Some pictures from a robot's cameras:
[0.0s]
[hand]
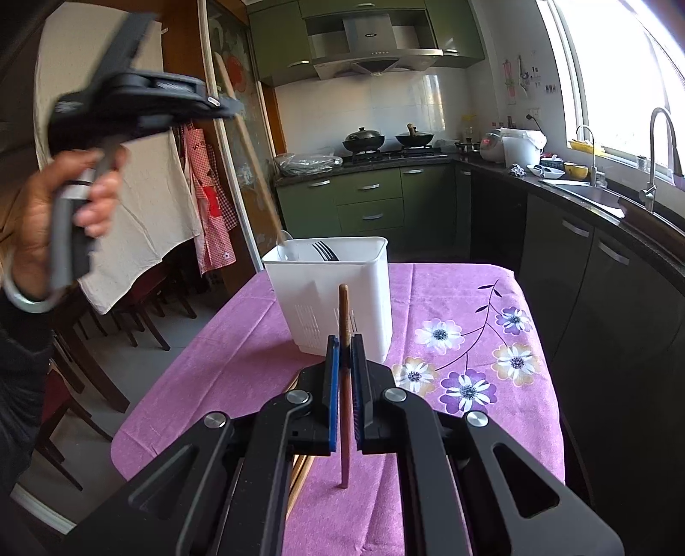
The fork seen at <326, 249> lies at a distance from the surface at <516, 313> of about 31.1 cm.
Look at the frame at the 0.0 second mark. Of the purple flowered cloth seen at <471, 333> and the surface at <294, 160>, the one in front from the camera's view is the purple flowered cloth seen at <471, 333>.
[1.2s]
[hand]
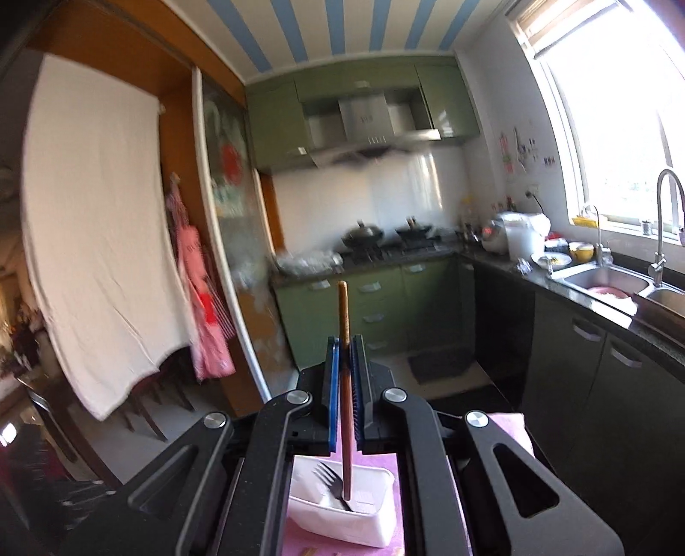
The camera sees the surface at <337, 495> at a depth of 21.7 cm.
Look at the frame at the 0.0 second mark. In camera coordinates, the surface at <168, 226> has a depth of 109.0 cm.
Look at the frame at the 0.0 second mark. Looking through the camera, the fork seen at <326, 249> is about 32.3 cm away.
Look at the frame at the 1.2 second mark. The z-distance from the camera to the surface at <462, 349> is 179.5 cm.
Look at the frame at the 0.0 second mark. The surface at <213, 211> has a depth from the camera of 120.0 cm.
